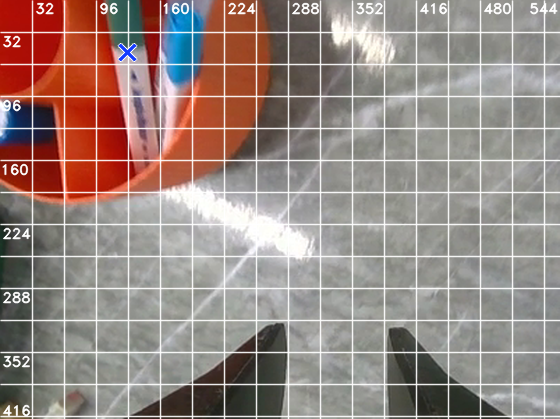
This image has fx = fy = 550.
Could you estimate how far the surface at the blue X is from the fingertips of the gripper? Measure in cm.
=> It measures 15.4cm.
